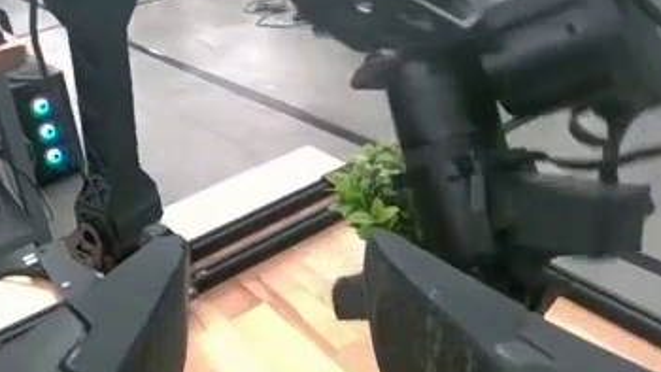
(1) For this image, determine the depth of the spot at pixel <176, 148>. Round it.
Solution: Around 114 inches
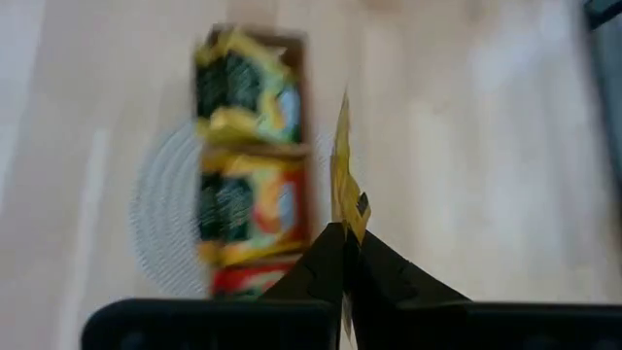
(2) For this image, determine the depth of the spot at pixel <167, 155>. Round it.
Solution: Around 10 inches
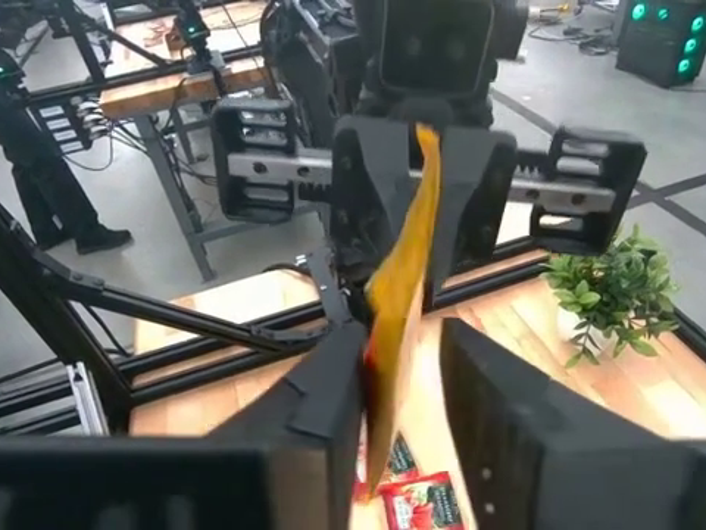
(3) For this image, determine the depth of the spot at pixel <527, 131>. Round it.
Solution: Around 106 inches
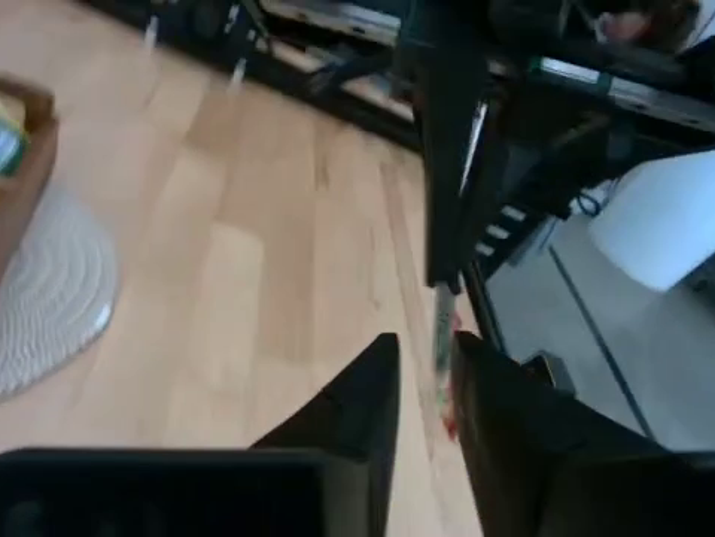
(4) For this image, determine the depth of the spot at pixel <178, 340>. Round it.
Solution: Around 13 inches
